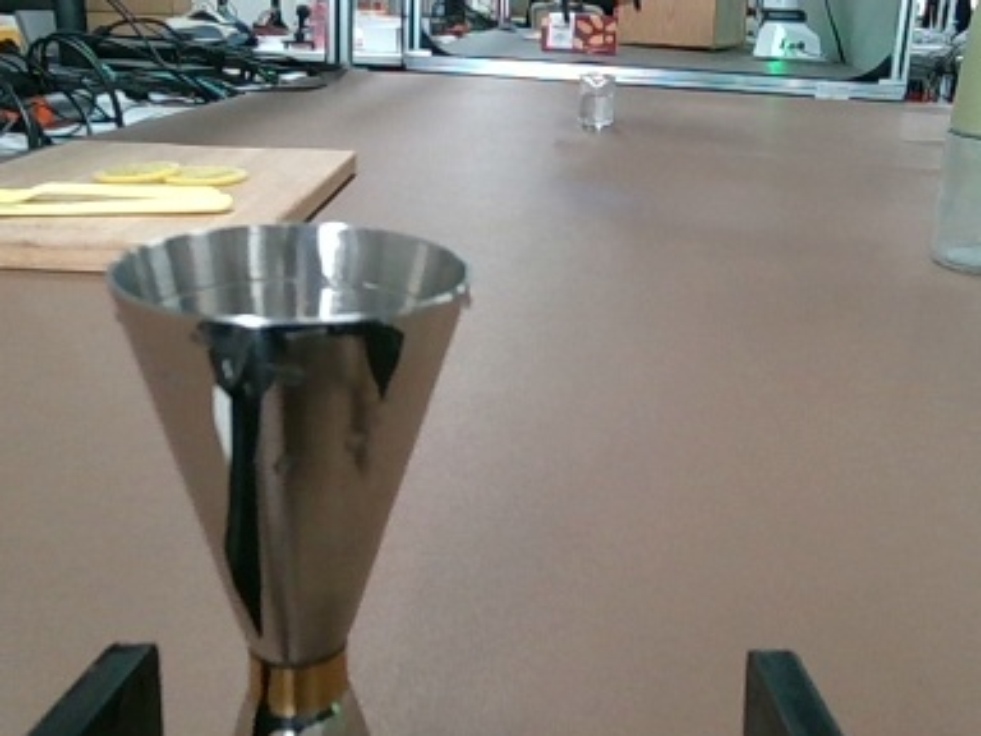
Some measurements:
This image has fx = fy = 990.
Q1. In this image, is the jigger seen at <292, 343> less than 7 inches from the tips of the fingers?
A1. yes

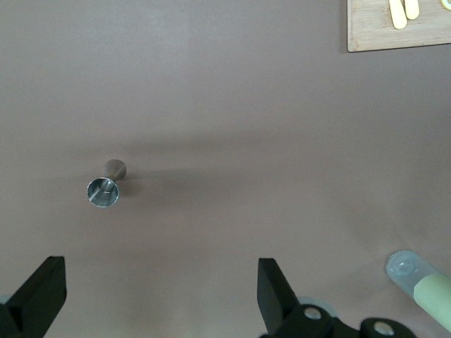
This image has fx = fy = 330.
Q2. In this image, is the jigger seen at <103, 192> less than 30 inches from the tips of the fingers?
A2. yes

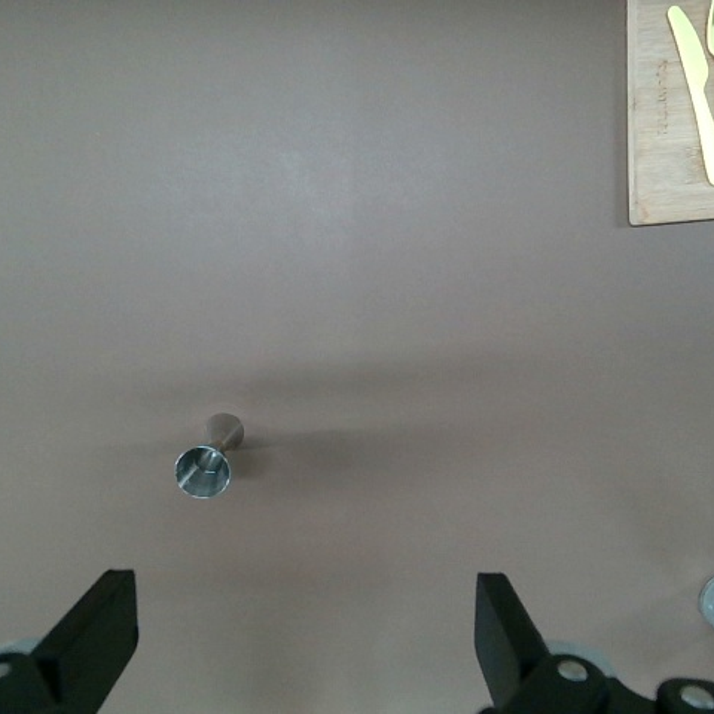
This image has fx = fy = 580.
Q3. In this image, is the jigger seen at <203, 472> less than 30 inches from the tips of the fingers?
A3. yes

